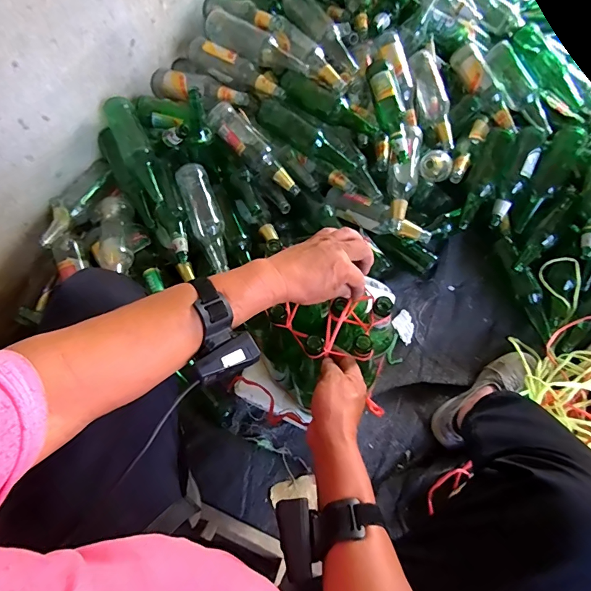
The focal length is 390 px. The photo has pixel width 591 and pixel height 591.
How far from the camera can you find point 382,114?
90.9 cm

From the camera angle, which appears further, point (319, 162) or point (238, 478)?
point (319, 162)

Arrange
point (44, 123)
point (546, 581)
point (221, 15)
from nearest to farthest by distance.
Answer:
point (546, 581) → point (44, 123) → point (221, 15)

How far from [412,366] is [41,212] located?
88.3cm

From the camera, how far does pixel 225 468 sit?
795 mm

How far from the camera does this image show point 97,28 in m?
0.759

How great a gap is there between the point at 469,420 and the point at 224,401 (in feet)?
1.574

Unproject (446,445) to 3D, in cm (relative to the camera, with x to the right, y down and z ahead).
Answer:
(30.4, 30.3, 78.6)

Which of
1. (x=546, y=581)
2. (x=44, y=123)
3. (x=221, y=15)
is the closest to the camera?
(x=546, y=581)

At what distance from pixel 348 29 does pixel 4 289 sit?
98.7 centimetres

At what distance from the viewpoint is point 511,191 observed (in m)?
0.927

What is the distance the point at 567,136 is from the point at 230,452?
3.435 feet

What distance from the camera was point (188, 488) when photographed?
71.1 centimetres

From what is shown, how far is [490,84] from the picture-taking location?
1011mm

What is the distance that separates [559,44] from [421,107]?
42.2cm

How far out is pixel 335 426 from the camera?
0.429m

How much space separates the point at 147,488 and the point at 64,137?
742 mm

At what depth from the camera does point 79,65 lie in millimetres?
757

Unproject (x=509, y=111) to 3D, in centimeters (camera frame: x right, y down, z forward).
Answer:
(55.6, -47.7, 100.9)

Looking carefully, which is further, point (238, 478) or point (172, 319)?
point (238, 478)

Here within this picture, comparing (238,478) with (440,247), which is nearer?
(238,478)

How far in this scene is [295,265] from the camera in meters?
0.462

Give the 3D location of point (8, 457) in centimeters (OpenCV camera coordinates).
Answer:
(-20.1, 11.3, 27.2)
